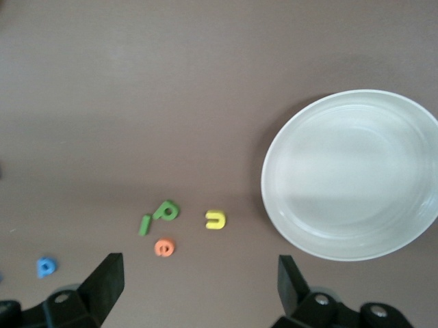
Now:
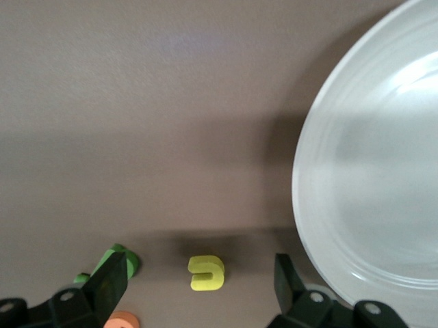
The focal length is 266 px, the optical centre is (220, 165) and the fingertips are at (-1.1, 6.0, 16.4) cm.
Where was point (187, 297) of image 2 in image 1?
[202, 232]
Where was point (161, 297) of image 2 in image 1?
[188, 231]
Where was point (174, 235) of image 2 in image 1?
[199, 196]
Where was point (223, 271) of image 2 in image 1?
[225, 218]
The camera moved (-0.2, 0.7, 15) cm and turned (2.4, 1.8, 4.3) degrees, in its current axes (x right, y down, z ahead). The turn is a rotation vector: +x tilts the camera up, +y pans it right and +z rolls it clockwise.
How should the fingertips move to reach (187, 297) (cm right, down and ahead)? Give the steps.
In image 1: (202, 232)
Lens distortion: small
Corrected for the turn = (202, 232) rotated by (-2.4, -1.8, -4.3) degrees = (199, 246)
Shift in y = 246 - 297 = -51 px
Pixels from centre = 246 - 165 = 81 px
Depth = (focal length * move down - pixels from centre * move ahead) / shift = (266 * 0.7 - 81 * 15) / (-51) = (186.2 - 1215) / (-51) = -1028.8 / (-51) = 20.2 cm
Right of the camera ~ -2.6 cm
Down from the camera ~ 10.2 cm
Offset = (right, down, depth) - fingertips = (-2.6, 10.2, 20.2) - (-1.1, 6.0, 16.4) = (-1.5, 4.2, 3.8) cm
Would closing now pinch that exact spot? no
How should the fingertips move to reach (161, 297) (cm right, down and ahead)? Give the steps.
In image 1: (188, 231)
Lens distortion: small
Corrected for the turn = (188, 231) rotated by (-2.4, -1.8, -4.3) degrees = (185, 246)
Shift in y = 246 - 297 = -51 px
Pixels from centre = 246 - 165 = 81 px
Depth = (focal length * move down - pixels from centre * move ahead) / shift = (266 * 0.7 - 81 * 15) / (-51) = (186.2 - 1215) / (-51) = -1028.8 / (-51) = 20.2 cm
Right of the camera ~ -4.6 cm
Down from the camera ~ 10.2 cm
Offset = (right, down, depth) - fingertips = (-4.6, 10.2, 20.2) - (-1.1, 6.0, 16.4) = (-3.5, 4.2, 3.8) cm
Would closing now pinch that exact spot? no
